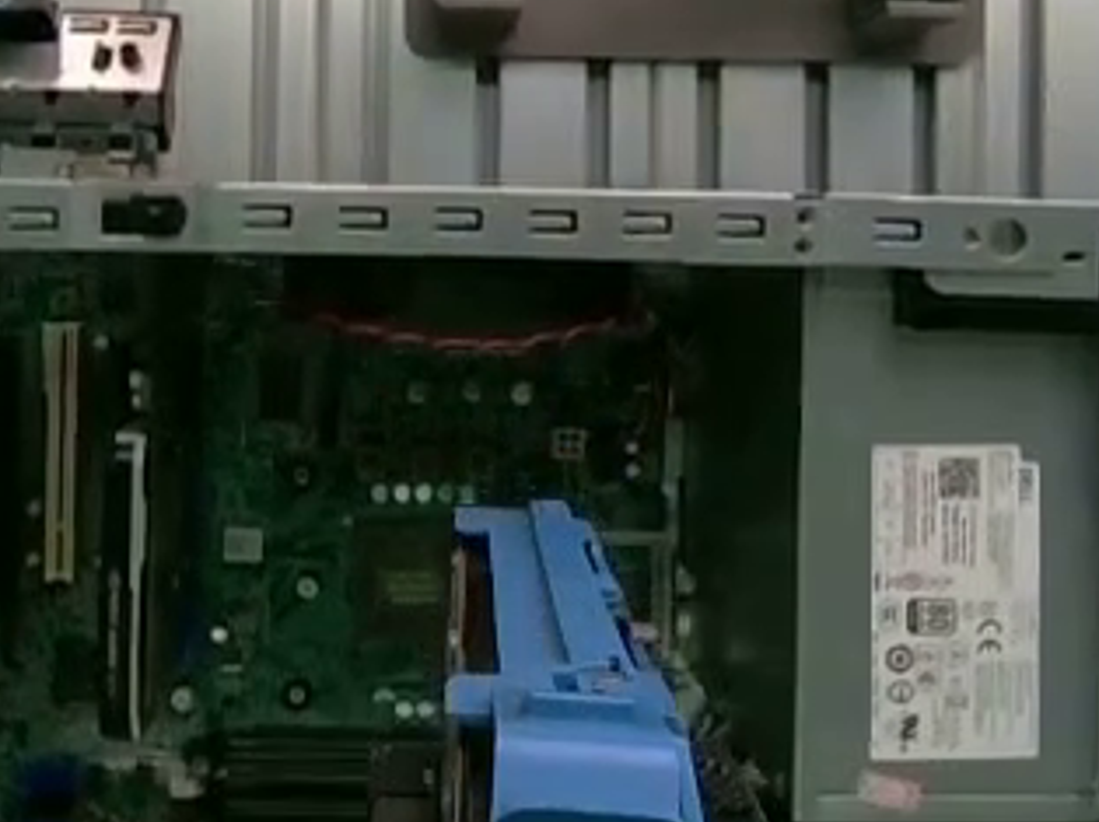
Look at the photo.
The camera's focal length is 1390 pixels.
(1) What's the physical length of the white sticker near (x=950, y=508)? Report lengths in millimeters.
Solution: ~77 millimeters
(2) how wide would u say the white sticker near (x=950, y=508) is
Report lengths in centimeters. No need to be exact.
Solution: ~4 centimeters
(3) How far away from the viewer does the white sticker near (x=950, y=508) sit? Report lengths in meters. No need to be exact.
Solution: ~0.34 meters
